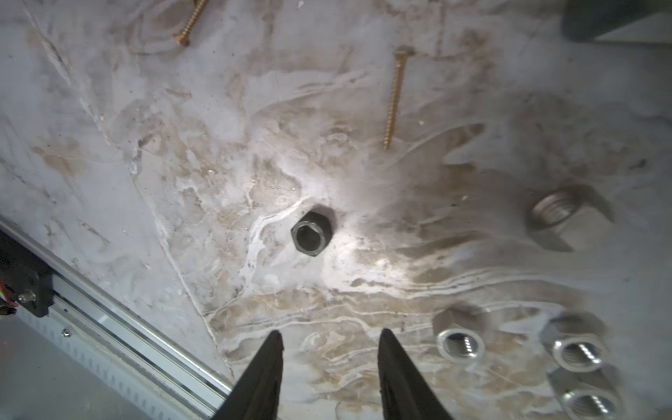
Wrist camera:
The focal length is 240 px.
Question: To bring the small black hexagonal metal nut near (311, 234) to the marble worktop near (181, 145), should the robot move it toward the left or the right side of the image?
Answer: left

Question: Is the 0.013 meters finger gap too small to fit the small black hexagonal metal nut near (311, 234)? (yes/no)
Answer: yes

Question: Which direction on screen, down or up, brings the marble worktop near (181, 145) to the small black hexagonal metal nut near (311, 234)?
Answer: down

